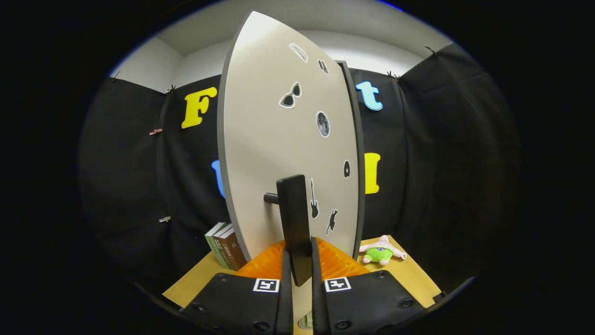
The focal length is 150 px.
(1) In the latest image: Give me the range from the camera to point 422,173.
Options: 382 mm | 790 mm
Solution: 790 mm
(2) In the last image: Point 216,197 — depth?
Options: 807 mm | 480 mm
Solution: 807 mm
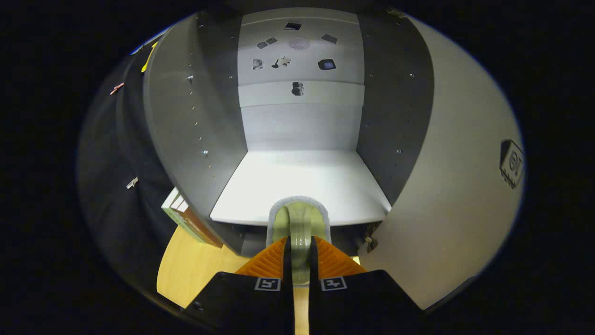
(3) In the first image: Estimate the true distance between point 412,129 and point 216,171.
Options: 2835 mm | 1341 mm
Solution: 1341 mm
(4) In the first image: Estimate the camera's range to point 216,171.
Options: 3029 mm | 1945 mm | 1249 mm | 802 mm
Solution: 802 mm
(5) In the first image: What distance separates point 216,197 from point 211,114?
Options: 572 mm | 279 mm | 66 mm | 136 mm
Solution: 572 mm
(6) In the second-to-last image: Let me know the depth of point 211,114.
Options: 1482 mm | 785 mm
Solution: 785 mm
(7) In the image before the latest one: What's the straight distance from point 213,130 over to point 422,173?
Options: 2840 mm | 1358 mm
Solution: 1358 mm
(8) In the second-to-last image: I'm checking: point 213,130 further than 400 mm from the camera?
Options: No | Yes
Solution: Yes
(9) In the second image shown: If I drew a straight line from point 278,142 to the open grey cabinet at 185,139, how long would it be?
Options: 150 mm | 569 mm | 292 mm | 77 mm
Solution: 292 mm
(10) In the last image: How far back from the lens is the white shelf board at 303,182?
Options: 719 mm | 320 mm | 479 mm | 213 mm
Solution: 320 mm
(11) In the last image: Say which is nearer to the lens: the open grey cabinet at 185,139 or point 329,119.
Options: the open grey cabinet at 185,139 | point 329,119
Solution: the open grey cabinet at 185,139
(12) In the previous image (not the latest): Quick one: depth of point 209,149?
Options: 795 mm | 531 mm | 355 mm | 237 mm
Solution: 795 mm
